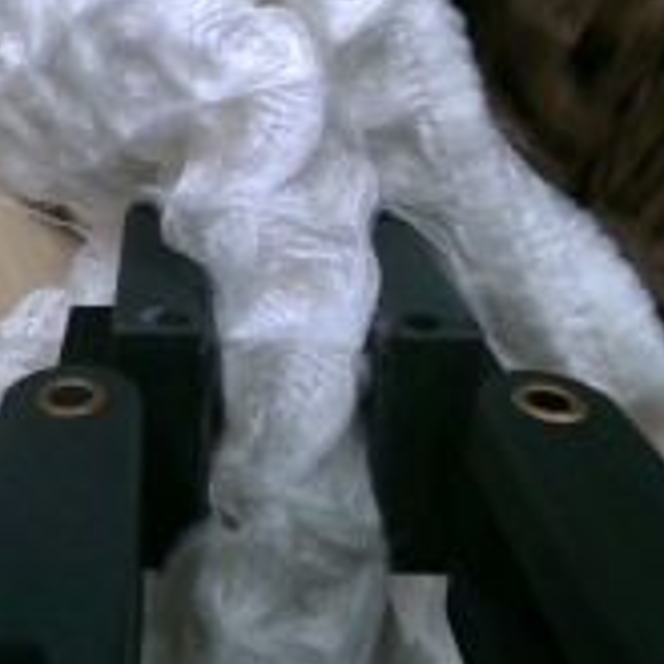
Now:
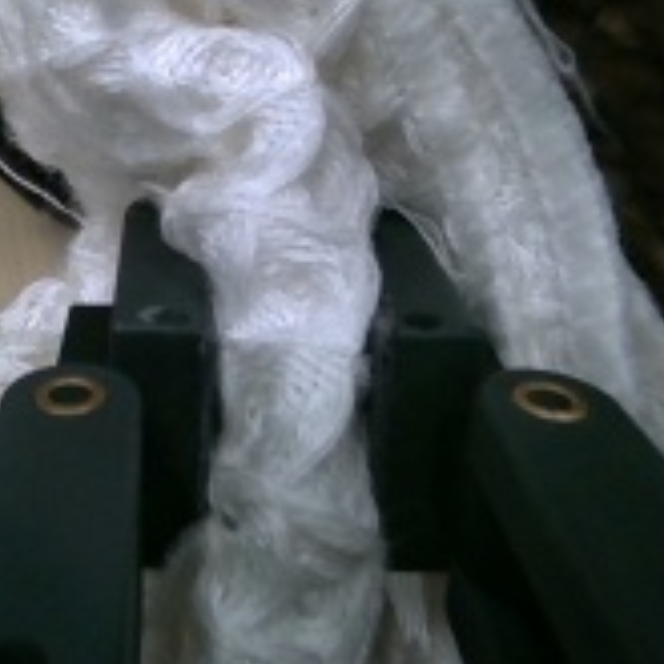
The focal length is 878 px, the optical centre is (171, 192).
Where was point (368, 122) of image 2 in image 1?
moved
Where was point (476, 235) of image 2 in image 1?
moved
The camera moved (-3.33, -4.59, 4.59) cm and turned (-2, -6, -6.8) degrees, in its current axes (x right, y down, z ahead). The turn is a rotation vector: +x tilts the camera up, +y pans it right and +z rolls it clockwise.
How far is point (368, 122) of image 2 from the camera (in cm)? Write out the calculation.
In image 1: it moved, so can't triangulate
Estimated depth: about 9.2 cm
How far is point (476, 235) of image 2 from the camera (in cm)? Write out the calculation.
In image 1: it moved, so can't triangulate
Estimated depth: about 9.0 cm
